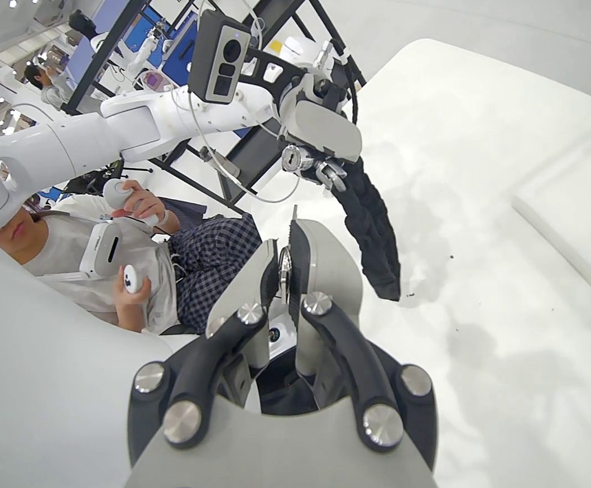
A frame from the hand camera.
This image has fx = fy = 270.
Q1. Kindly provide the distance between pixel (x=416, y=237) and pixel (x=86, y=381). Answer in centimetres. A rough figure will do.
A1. ~50 cm.

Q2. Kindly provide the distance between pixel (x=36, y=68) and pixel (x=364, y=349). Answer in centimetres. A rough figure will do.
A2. ~485 cm.

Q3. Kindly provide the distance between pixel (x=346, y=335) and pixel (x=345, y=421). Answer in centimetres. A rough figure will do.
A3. ~2 cm.

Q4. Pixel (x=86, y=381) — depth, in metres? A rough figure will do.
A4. ~0.29 m.

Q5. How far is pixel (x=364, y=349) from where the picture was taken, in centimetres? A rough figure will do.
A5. ~7 cm.

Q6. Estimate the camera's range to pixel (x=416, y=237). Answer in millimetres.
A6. ~451 mm.

